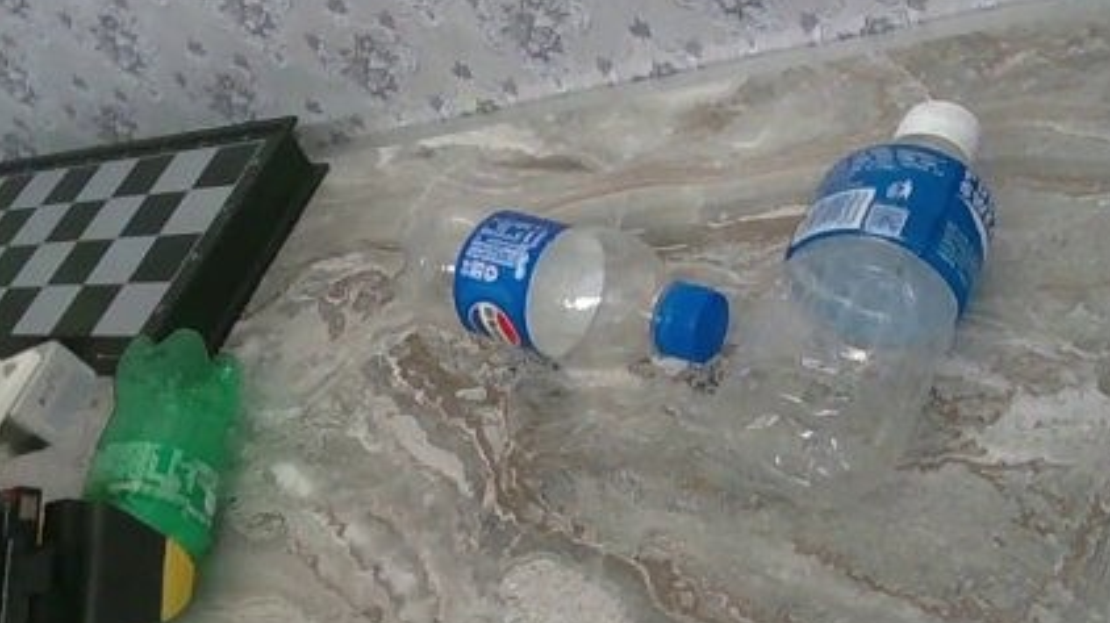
Prompt: Would pushing the green bottle at 159,463 to the right, as seen from the camera, move it toward the blue cap at 690,319?
Response: yes

Prompt: Were this image turned on its side clockwise, would the green bottle at 159,463 be shown above or below the white cap at 948,122?
Response: above

Prompt: Which vertical rule-of-thirds line is the white cap at 948,122 nearer to: left or right?
Response: right

